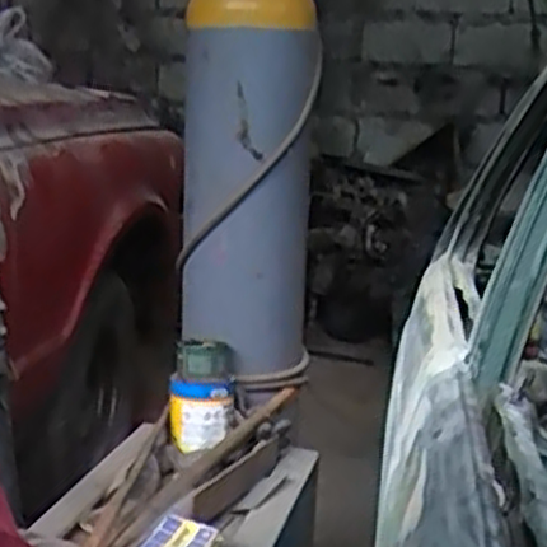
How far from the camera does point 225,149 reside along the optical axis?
1.457m

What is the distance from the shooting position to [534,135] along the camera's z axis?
59.32 inches

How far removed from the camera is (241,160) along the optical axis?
1.454m

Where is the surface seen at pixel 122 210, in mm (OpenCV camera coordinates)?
(-365, -152, 2239)

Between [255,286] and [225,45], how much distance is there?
382 millimetres

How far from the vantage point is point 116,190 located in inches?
88.32

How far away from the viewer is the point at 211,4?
1.420 m

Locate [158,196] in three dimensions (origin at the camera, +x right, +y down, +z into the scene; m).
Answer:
(-0.309, -0.207, 2.489)

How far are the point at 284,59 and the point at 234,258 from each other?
32.1cm

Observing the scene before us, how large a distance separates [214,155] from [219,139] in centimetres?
2.8

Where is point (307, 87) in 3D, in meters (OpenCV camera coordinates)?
(0.054, -0.299, 1.504)

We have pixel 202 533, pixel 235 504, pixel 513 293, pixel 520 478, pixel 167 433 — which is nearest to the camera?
pixel 520 478

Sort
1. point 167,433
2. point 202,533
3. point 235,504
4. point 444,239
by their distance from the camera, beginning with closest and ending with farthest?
point 202,533
point 235,504
point 167,433
point 444,239

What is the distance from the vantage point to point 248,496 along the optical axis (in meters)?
1.387

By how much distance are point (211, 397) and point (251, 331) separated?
0.416 feet

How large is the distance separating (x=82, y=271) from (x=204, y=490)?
2.875 feet

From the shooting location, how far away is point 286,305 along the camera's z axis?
5.065 ft

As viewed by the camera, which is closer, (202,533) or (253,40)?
(202,533)

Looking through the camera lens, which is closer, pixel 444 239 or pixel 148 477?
pixel 148 477

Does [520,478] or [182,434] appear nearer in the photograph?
[520,478]

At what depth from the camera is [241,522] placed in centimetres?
133.1

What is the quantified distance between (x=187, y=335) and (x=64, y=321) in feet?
1.779

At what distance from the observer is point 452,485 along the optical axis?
0.686 meters
